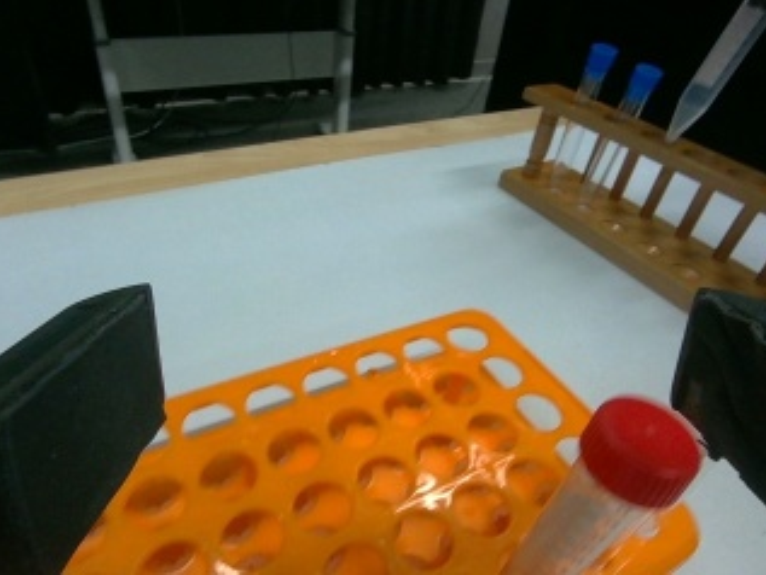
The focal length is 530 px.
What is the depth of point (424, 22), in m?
2.37
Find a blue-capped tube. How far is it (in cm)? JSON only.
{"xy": [602, 51], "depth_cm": 34.7}
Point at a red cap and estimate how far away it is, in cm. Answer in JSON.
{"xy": [639, 448], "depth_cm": 10.0}
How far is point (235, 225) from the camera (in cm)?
36.7
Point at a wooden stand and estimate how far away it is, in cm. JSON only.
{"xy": [677, 266], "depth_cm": 35.4}
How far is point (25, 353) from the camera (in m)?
0.06
